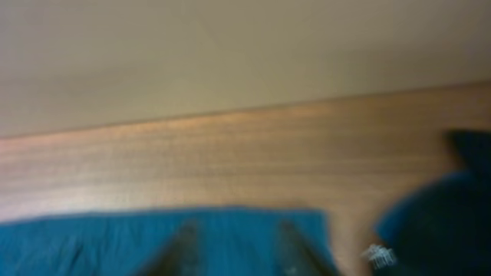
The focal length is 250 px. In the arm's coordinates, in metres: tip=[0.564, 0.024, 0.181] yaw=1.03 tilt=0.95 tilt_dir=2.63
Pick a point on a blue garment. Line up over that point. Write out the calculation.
Blue garment: at (93, 244)
Going straight down, the gripper lands at: (249, 262)
Error right in the picture ≈ -0.187 m
Error up in the picture ≈ 0.017 m
Picture right, in the arm's axes = (cos(yaw), sin(yaw)) = (cos(1.03), sin(1.03)) = (0.515, 0.857)
Picture up, in the arm's axes = (-sin(yaw), cos(yaw)) = (-0.857, 0.515)
Move = error right × picture right + error up × picture up = -0.187 × (0.515, 0.857) + 0.017 × (-0.857, 0.515) = (-0.111, -0.152) m
Goal = tip + move = (0.564, 0.024) + (-0.111, -0.152) = (0.453, -0.128) m
Distance to move = √((-0.111)² + (-0.152)²) = 0.188 m
Already lined up (within 0.02 m)? 0.188 ≥ 0.02, so no
